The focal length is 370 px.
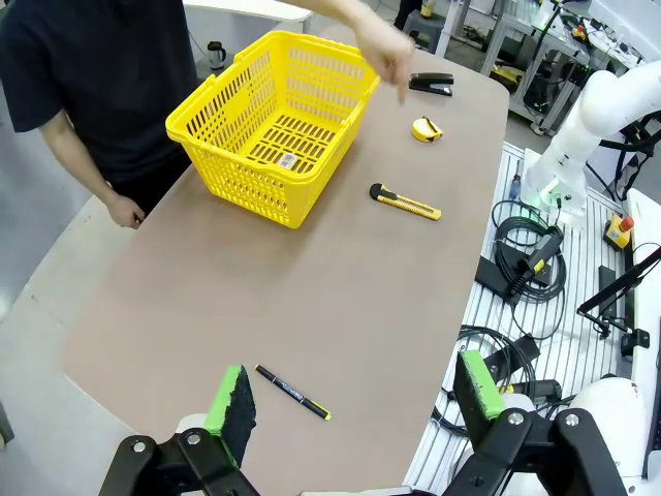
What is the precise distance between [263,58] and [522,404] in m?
0.737

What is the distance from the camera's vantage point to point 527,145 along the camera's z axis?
215.3 centimetres

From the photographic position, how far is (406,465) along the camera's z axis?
0.482m

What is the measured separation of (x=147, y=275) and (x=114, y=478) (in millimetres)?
584

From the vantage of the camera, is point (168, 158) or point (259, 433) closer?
point (259, 433)

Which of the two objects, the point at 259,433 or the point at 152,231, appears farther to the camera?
the point at 152,231

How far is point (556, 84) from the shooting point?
2.125m

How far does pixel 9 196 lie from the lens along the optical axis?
1298 mm

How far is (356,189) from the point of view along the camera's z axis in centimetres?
71.9

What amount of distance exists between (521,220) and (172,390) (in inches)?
34.90

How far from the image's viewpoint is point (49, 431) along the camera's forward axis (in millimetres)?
1148

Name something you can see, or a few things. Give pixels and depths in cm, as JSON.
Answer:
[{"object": "pen", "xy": [293, 392], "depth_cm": 52.1}]

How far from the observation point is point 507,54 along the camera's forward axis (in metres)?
2.363

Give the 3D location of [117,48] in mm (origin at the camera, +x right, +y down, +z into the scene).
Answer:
(-393, -377, 543)

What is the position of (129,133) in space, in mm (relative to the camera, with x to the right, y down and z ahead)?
(-440, -259, 719)

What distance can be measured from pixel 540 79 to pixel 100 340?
9.357ft

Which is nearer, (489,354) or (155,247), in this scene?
(155,247)

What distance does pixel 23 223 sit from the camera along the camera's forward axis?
143.3cm
